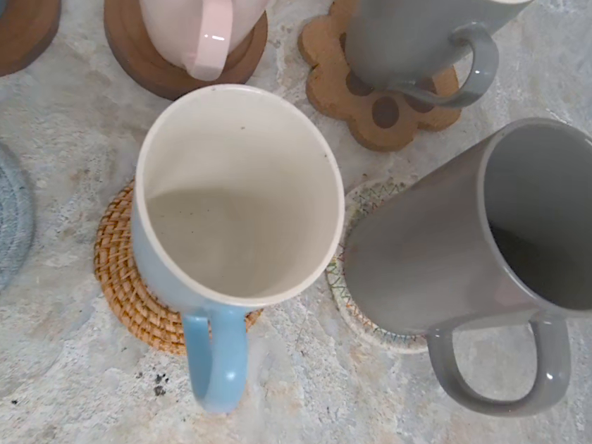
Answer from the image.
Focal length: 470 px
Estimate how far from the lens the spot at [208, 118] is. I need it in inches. 7.7 in.
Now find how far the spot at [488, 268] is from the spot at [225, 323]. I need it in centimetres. 11.0 cm.
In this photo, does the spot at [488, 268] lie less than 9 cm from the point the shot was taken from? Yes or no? No.
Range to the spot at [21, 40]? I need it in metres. 0.262 m.
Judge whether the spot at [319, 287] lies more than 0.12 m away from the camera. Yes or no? Yes.
